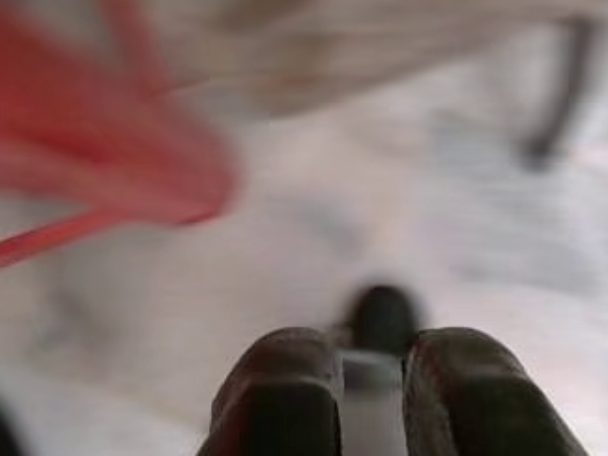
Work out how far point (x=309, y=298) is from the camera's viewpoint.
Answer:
641 mm
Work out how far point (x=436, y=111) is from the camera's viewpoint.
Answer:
632 mm
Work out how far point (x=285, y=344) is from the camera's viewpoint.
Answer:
85 mm
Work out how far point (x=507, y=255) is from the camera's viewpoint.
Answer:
636 mm
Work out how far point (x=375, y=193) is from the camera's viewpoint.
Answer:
636 mm
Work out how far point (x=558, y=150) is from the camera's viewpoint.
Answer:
632 mm
